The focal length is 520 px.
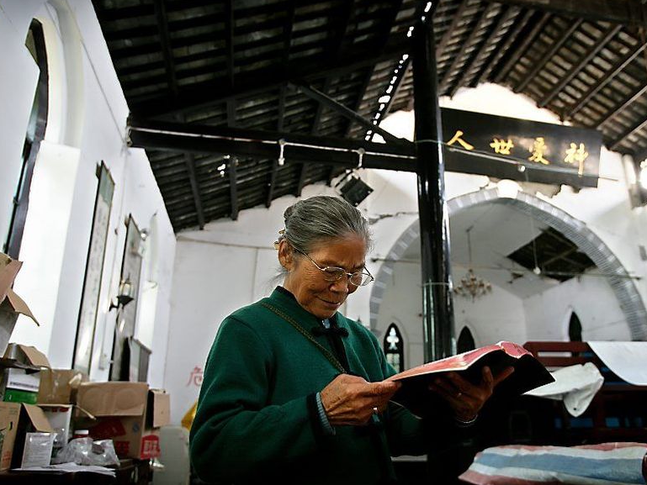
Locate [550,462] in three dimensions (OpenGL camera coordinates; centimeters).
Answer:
(124, -120, -275)

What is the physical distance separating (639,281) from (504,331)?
4993 mm

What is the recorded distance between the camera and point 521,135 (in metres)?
7.15

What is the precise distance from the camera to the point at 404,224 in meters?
9.39

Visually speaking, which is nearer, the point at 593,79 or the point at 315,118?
the point at 315,118

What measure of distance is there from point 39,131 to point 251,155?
270cm

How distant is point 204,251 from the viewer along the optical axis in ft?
30.3

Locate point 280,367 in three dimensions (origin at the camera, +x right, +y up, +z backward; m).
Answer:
(-0.10, -0.29, -1.19)

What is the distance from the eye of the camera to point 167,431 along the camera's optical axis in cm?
631

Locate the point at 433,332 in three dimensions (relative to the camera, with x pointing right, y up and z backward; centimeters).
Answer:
(108, -88, -502)

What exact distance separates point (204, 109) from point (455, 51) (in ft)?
15.5

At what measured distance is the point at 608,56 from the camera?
865 centimetres

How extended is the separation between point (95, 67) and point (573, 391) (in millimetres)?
5533

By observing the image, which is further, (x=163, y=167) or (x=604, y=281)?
(x=604, y=281)

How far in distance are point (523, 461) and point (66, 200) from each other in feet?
11.5

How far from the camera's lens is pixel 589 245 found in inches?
386

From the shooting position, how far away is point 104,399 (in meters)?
3.50

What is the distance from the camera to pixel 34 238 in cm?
372

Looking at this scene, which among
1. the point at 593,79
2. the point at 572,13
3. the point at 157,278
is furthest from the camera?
the point at 593,79

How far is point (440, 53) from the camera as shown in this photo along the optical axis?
8.47 metres

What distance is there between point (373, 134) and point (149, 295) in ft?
14.8

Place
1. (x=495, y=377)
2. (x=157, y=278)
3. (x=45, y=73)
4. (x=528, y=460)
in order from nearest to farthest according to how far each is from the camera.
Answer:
(x=495, y=377), (x=528, y=460), (x=45, y=73), (x=157, y=278)
